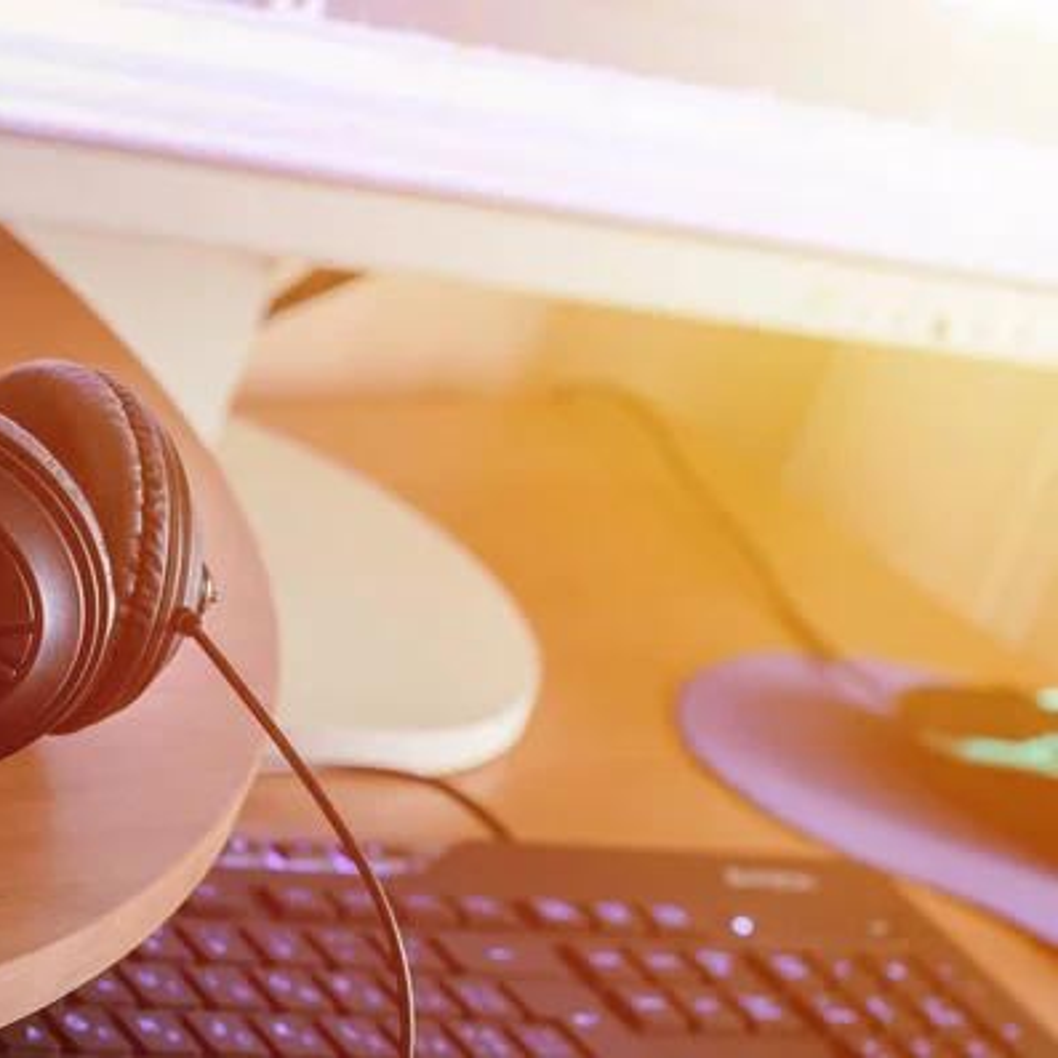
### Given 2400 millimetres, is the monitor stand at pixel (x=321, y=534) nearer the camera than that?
Yes.

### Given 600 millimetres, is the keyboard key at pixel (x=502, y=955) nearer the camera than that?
No.

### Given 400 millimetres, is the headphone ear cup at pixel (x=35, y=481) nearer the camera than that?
No.

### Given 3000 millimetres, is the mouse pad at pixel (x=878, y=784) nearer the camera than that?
Yes.

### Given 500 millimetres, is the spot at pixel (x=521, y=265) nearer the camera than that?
No.

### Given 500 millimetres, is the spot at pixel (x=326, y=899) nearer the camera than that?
No.

